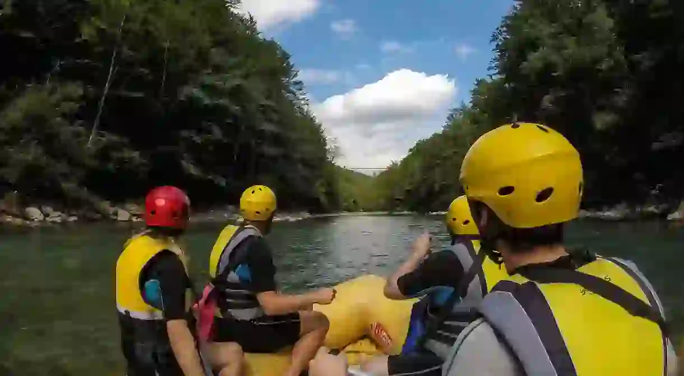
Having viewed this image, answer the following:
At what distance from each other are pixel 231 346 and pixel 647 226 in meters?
22.7

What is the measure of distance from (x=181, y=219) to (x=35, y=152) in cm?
2639

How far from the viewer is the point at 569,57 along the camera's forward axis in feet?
108

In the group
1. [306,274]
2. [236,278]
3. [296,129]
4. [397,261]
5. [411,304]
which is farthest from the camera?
[296,129]

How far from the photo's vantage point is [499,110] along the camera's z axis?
144 feet

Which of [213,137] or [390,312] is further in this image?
[213,137]

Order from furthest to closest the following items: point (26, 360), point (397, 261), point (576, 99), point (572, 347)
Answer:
point (576, 99)
point (397, 261)
point (26, 360)
point (572, 347)

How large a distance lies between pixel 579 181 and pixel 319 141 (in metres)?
60.3

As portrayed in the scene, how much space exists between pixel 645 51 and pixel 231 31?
85.4ft

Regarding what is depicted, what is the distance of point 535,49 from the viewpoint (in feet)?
127

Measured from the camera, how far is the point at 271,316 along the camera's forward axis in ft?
15.0

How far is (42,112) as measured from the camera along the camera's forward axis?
1097 inches

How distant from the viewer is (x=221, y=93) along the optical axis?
38.3m

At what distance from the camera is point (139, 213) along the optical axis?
30.4 meters

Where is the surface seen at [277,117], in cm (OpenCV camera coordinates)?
(-453, -499, 4553)

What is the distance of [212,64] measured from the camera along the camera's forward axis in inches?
1547

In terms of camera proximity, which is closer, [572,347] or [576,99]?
[572,347]

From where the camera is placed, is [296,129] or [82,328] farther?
[296,129]

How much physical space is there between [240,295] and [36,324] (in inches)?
218

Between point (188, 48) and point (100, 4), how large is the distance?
5.34 meters

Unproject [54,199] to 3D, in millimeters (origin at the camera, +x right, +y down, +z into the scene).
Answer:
(-12643, 493, 28375)

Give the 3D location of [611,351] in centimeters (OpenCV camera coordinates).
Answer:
(61, 37, 146)

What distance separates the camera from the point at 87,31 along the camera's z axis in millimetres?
32156
